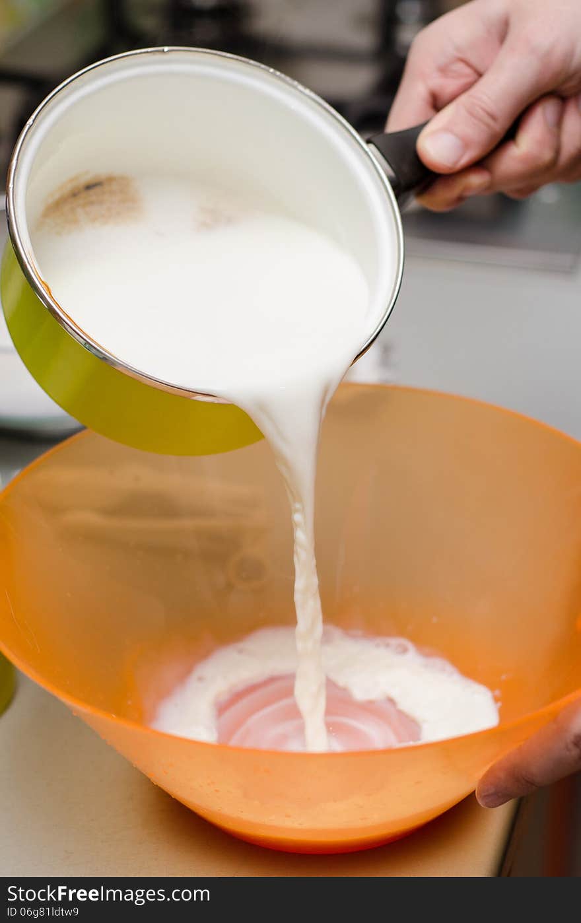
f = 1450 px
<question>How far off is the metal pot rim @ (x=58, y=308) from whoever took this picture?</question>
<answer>21.4 inches</answer>
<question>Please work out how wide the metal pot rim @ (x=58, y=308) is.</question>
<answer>5.7 inches</answer>
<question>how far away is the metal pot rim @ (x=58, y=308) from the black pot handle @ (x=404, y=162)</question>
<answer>8.3 inches</answer>
